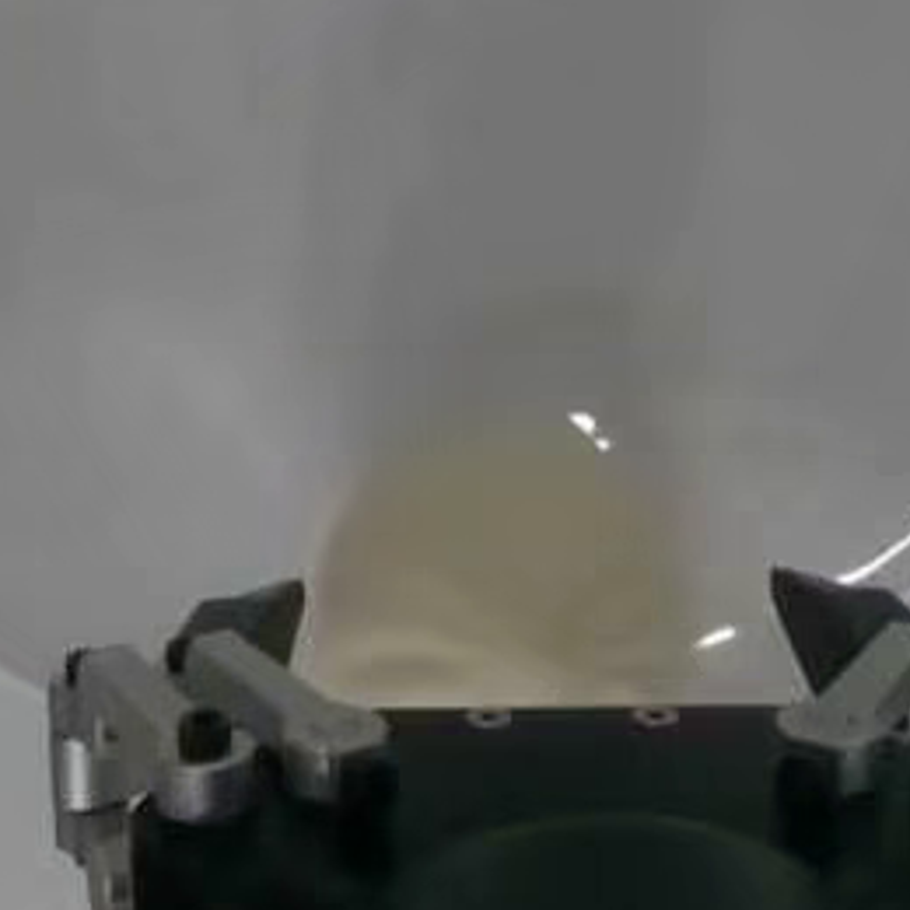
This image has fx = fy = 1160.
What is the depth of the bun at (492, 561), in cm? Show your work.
Actual size ~ 8.6 cm
Opposite edges: (313, 561), (684, 561)
Size in pixels = 684 - 313 = 371 px
Distance from the camera = focal length * actual size / size in pixels = 1160 * 8.6 / 371 = 26.9 cm
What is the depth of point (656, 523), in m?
0.27
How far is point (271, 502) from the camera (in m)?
0.26
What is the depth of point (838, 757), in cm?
14.8
